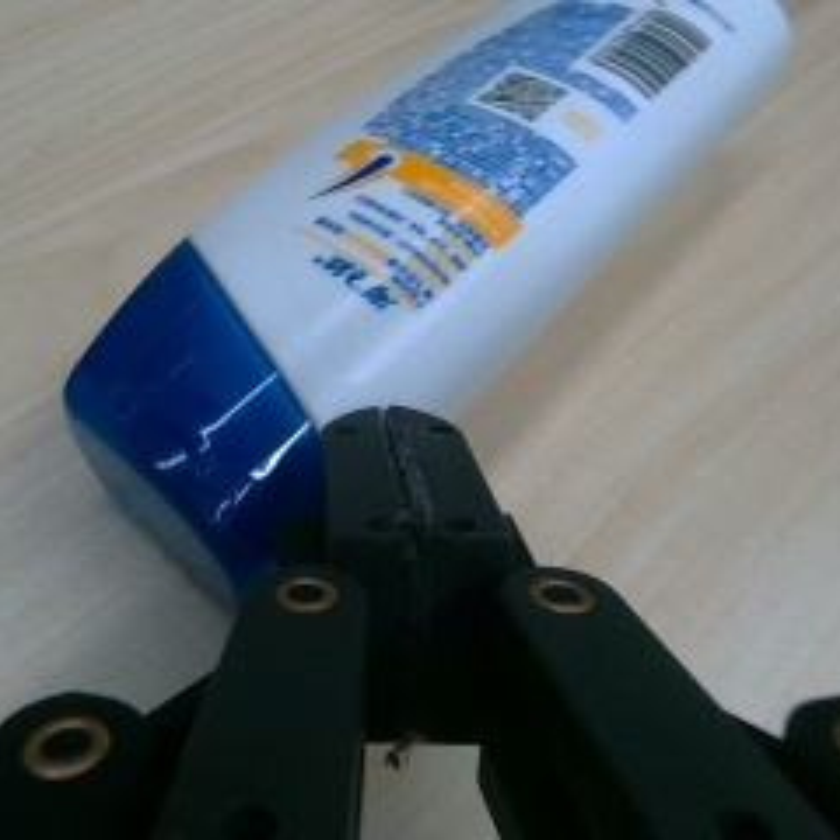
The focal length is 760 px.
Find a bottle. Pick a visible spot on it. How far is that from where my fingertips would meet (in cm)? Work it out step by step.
Where the fingertips would meet: pixel (383, 470), depth ≈ 11.4 cm
Bottle: pixel (453, 211), depth ≈ 12.0 cm
Forward = object depth − fingertip depth = 12.0 − 11.4 = 0.6 cm
Right of the fingertips ≈ 1.2 cm
Down from the fingertips ≈ -4.0 cm
Distance = √(forward² + right² + down²) = √(0.6² + 1.2² + (-4.0)²) = 4.2 cm
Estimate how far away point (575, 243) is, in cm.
12.8
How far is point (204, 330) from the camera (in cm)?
11.1
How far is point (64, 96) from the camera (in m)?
0.182
